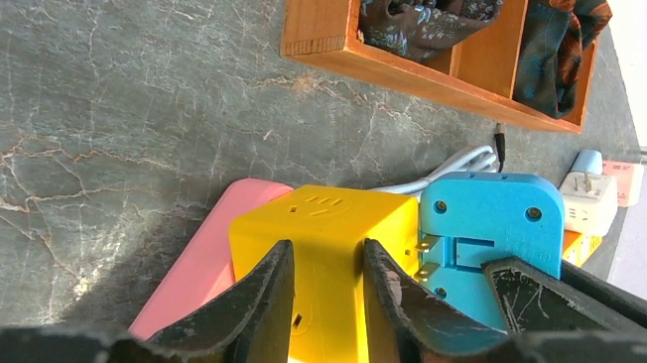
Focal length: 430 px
- From the camera's view, which of left or right makes the statement 'the blue adapter block at (490, 212) lies to the ___ of the yellow cube at (326, 217)' untrue?
- left
- If I drag the yellow cube at (326, 217) straight away from the blue adapter block at (490, 212), which way does it move in the image, right or left?
- left
